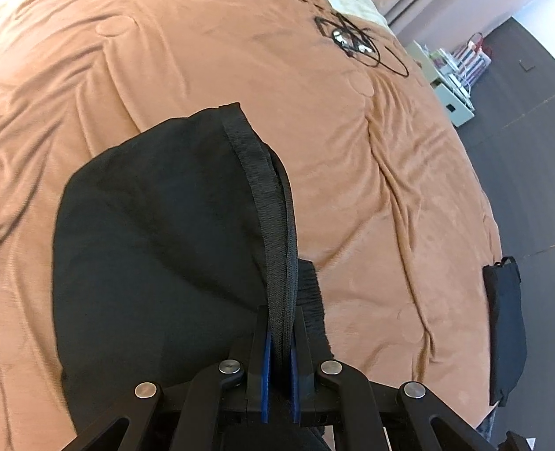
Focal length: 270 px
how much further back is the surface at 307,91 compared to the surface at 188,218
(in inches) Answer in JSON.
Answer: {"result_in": 7.0}
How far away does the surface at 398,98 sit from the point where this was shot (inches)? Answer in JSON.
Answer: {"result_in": 16.9}
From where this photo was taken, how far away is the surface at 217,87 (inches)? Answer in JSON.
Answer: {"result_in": 10.5}
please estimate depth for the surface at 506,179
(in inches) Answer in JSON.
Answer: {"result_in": 39.5}
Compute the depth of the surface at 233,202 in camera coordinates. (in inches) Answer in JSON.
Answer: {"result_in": 6.2}
